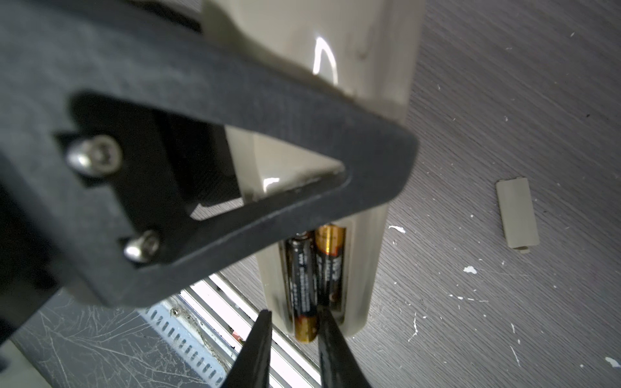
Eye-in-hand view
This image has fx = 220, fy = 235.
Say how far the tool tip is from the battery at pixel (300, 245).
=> 1.5 inches.
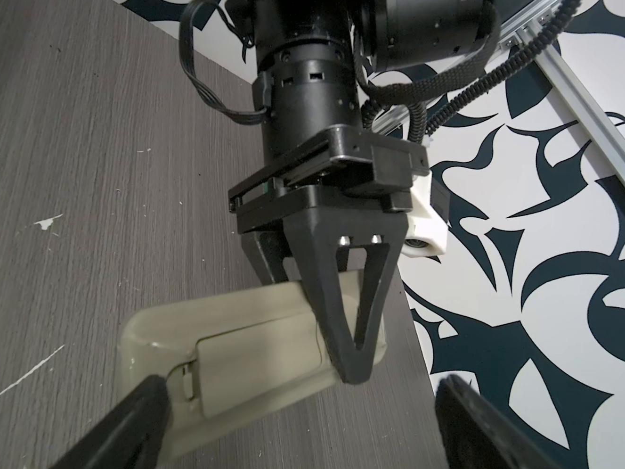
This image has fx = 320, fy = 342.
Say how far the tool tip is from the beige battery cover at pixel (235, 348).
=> 1.4 inches.
